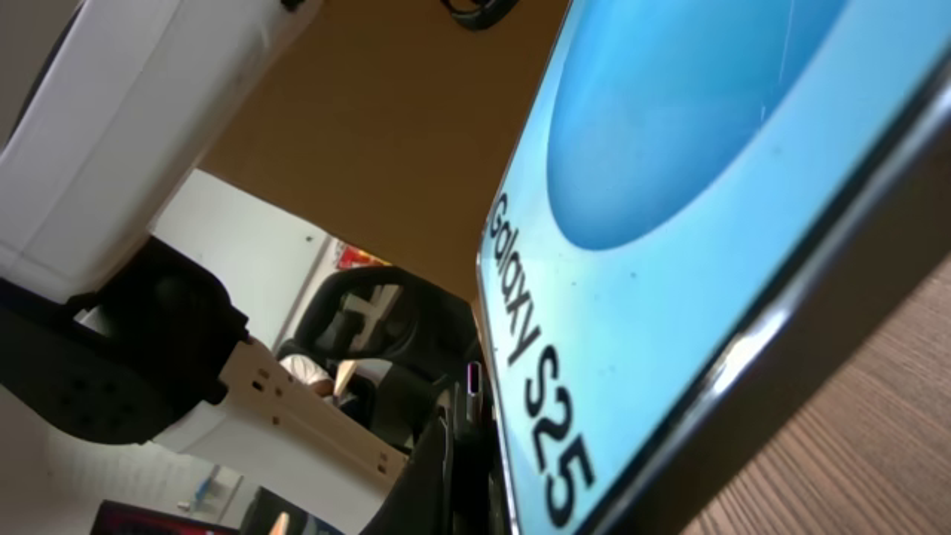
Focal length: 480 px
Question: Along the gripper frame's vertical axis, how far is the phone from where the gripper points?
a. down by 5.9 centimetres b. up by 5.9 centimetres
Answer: b.

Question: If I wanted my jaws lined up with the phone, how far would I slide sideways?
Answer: right by 1.8 centimetres

